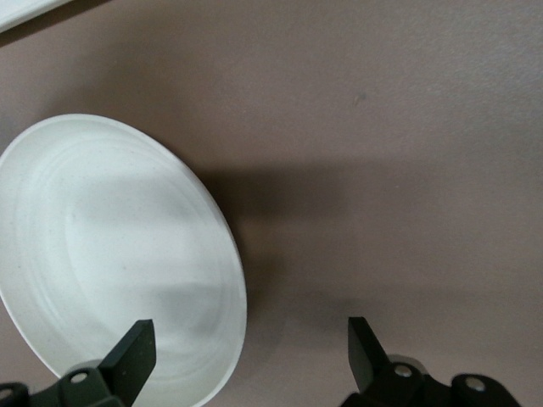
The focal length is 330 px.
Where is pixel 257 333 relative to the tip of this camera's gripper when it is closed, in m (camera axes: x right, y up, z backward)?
(0.001, -0.021, -0.041)

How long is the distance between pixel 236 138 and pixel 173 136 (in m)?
0.040

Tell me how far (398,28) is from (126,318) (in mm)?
242

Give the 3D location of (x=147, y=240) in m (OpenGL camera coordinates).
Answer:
(-0.081, -0.023, -0.209)

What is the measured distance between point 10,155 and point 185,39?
12.6 cm

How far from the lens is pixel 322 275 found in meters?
0.181

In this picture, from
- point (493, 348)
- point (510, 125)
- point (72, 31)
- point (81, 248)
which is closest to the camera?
point (510, 125)

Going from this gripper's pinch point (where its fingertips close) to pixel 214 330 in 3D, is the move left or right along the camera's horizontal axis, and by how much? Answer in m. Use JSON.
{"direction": "left", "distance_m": 0.026}

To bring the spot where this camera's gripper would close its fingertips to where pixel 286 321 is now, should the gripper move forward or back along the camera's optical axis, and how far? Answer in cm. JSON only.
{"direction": "forward", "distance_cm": 3.2}

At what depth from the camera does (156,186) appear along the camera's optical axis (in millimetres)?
194

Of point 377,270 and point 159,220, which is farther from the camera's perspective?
point 159,220

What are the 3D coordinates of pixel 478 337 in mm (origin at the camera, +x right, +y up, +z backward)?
(102, -66, -162)

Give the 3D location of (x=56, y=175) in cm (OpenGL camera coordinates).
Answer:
(-14.3, 1.9, -21.5)

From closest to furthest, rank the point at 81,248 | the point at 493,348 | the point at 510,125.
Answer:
the point at 510,125 < the point at 493,348 < the point at 81,248

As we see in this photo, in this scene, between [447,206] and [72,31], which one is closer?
[447,206]

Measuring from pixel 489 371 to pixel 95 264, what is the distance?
0.812ft

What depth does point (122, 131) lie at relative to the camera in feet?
0.573

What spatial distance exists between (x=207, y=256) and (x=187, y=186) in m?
0.043

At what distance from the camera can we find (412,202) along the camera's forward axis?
157mm

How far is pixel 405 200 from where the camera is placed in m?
0.158

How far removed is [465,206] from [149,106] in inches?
6.92

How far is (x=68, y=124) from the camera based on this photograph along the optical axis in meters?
0.177

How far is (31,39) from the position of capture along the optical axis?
8.11 inches

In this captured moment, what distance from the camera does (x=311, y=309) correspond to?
0.188 m

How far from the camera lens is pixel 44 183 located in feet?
0.717

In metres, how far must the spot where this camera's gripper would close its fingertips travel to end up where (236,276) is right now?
0.029

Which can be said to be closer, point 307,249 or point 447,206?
point 447,206
